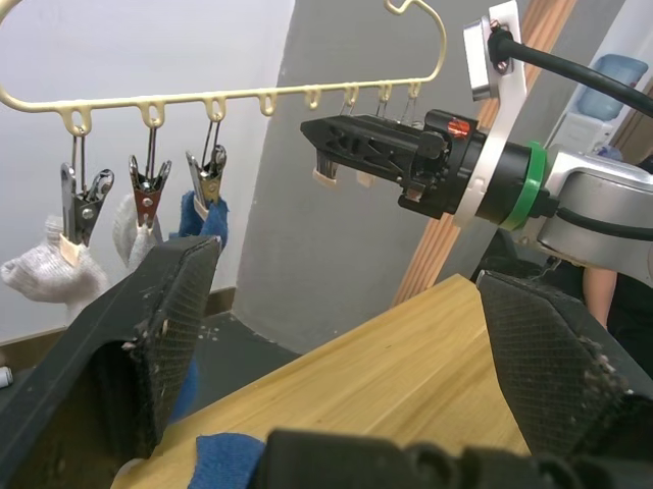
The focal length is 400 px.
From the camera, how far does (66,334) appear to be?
0.204 ft

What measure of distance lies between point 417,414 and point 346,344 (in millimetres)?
110

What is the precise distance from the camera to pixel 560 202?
0.216 m

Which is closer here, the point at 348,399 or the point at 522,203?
the point at 522,203

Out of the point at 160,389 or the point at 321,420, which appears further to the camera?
the point at 321,420

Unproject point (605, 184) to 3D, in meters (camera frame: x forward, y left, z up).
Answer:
(0.201, -0.141, 0.031)

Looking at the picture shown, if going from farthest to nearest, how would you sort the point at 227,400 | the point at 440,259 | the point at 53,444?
1. the point at 440,259
2. the point at 227,400
3. the point at 53,444

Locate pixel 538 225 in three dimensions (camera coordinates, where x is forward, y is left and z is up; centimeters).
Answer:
(22.5, -11.8, 1.1)

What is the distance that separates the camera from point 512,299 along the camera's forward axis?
9.2 centimetres

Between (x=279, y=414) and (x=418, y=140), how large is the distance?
28.1 centimetres

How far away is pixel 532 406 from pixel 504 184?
161 millimetres

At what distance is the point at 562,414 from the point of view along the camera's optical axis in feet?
0.234

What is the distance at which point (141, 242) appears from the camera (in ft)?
0.775

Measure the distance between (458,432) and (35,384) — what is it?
1.275 ft

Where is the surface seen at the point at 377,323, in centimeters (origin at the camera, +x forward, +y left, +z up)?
(50.4, -6.1, -9.8)

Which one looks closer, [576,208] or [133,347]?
[133,347]

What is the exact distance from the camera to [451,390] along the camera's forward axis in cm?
41.9

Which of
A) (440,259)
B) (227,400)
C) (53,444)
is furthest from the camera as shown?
(440,259)

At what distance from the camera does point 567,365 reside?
0.071m

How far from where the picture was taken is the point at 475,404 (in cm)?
40.6

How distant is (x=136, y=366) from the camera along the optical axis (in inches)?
2.46

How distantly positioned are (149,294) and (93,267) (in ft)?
0.575

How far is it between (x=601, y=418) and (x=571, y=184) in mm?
179
